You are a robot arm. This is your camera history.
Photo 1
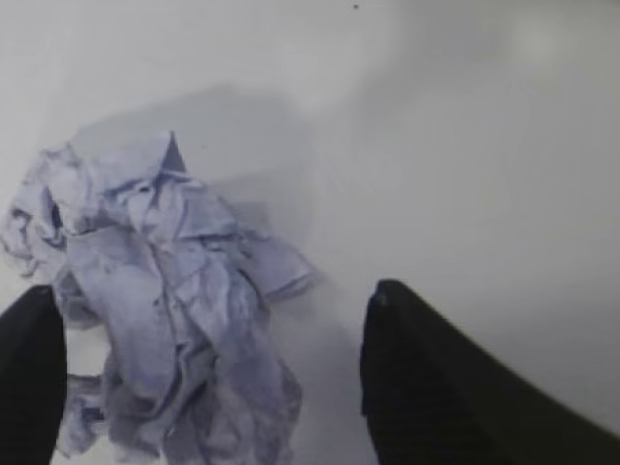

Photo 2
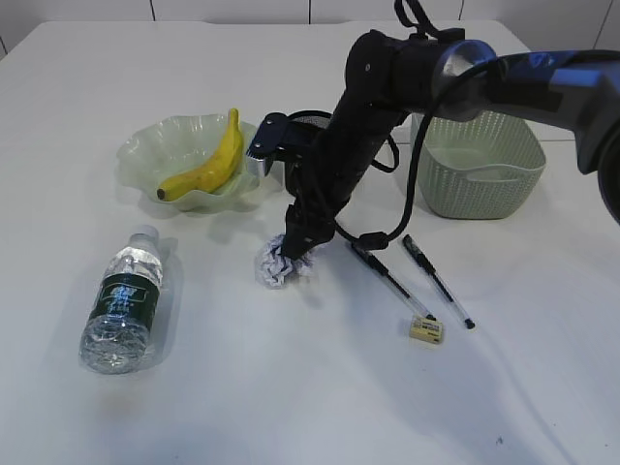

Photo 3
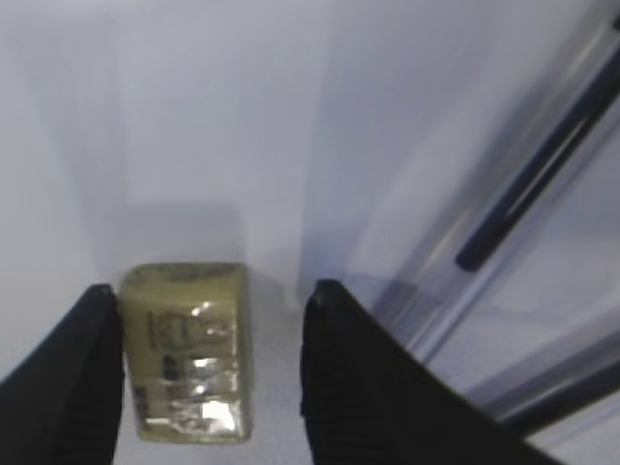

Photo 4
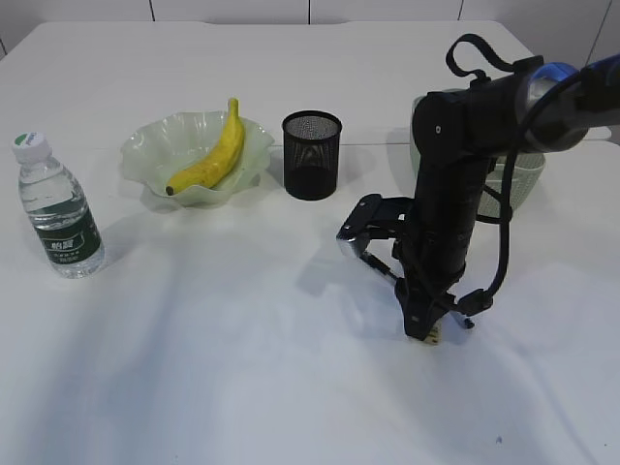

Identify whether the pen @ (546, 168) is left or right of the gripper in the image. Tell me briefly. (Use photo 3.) Confirmed: right.
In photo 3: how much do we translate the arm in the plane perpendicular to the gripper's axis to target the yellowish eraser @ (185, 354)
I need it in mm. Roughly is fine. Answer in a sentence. The move is 4 mm to the left and 8 mm down.
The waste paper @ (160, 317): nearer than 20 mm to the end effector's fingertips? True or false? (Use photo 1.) True
